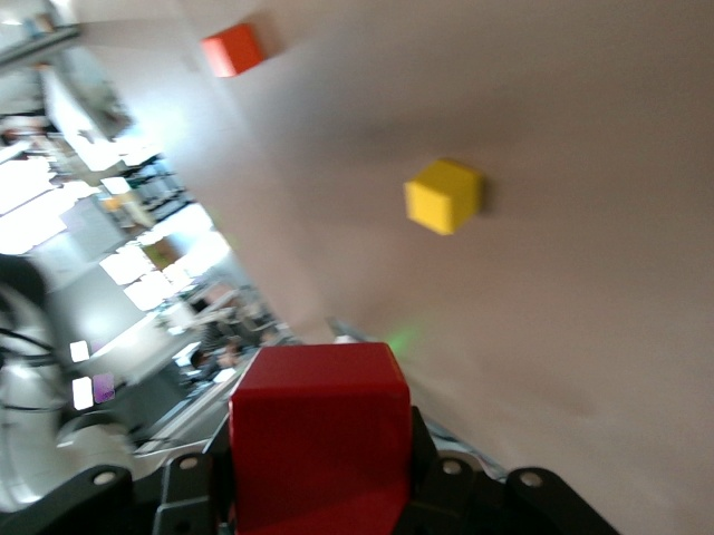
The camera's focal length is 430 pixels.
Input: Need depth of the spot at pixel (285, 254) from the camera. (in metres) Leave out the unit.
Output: 1.034
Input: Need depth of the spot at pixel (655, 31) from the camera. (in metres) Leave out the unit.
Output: 0.242
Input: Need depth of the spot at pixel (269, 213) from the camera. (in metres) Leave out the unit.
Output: 0.928
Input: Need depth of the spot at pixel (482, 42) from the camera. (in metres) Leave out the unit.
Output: 0.323
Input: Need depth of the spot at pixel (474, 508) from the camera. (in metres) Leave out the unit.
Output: 0.103
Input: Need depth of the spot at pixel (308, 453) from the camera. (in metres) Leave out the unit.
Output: 0.124
